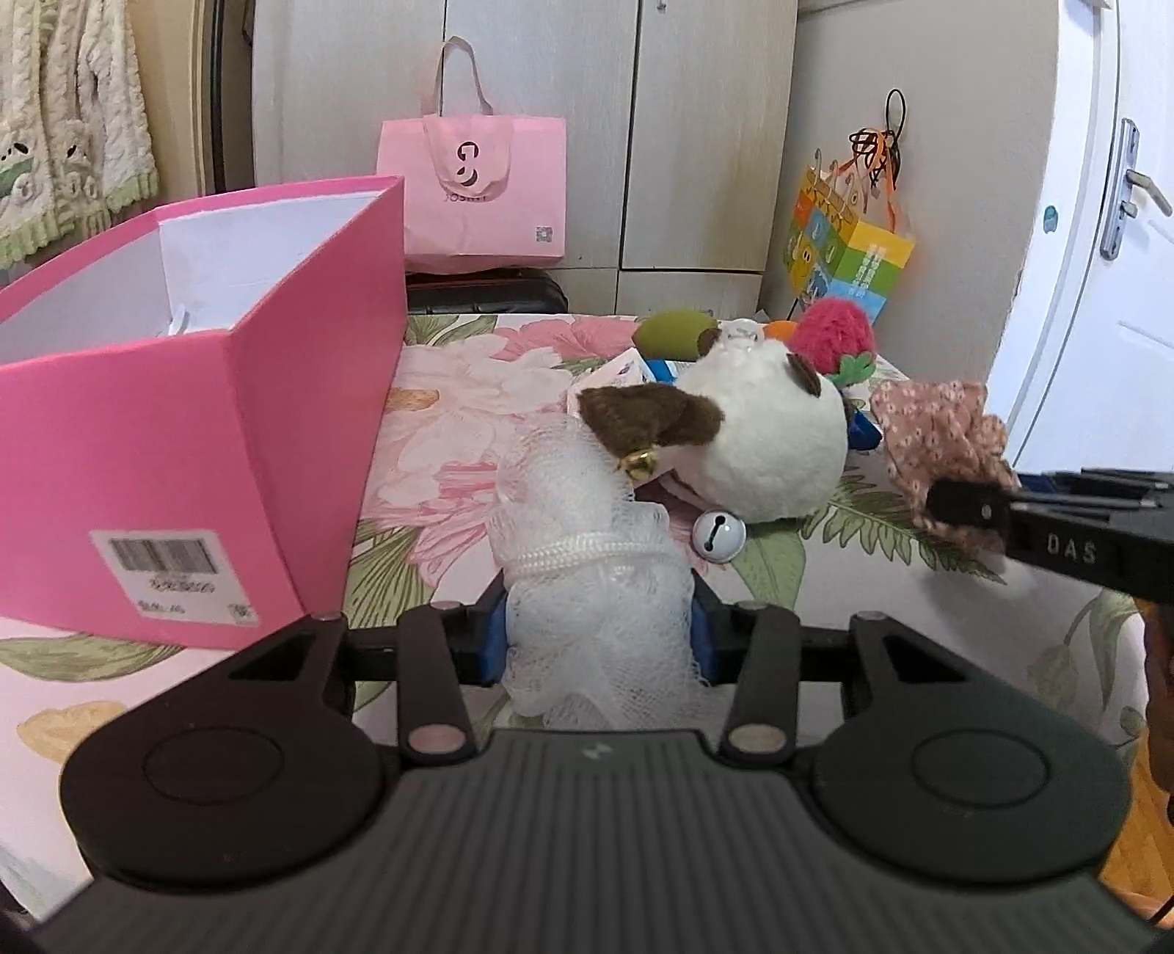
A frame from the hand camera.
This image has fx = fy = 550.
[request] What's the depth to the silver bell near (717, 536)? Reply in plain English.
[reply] By my estimate, the silver bell near (717, 536) is 20 centimeters from the camera.
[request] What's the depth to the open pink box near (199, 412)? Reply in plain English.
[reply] By my estimate, the open pink box near (199, 412) is 10 centimeters from the camera.
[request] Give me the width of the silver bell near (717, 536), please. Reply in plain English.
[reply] The breadth of the silver bell near (717, 536) is about 2 centimeters.
